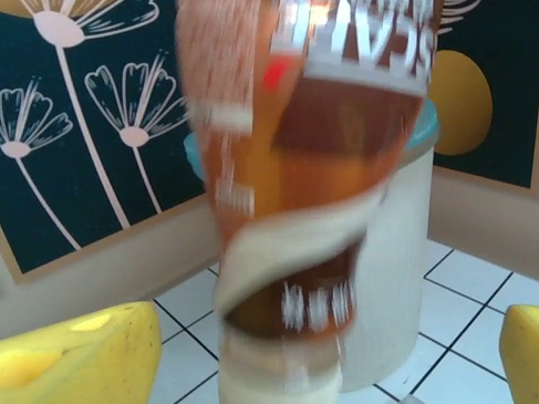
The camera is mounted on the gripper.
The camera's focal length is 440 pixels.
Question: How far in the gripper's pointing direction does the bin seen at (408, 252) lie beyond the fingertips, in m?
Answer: 0.295 metres

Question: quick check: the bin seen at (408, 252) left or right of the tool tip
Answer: right

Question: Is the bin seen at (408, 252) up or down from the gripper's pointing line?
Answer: down

